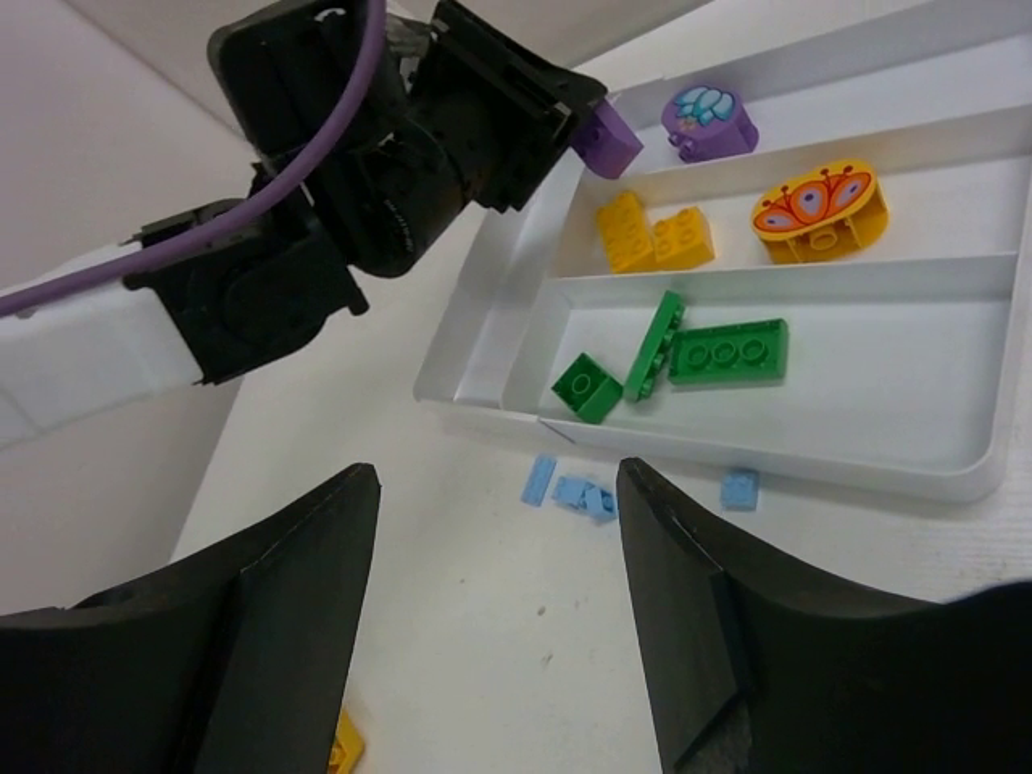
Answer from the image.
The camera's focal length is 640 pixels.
1. If the arm reached for the image centre instead of the green brick located at <750, 350>, which way would it need to shift to reach the green brick located at <750, 350>, right or left?
Right
2. Suppose the arm on whichever side of the frame is closer handles the green brick located at <750, 350>. Is that the right-side arm?
Yes
